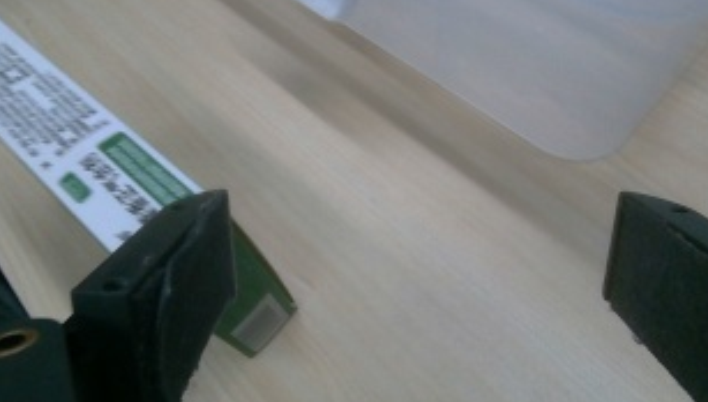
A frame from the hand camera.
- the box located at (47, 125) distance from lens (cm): 14.9
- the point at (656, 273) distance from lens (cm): 8.2
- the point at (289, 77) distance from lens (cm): 27.8
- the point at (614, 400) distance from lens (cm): 18.3
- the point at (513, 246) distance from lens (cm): 21.7
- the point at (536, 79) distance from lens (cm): 26.1
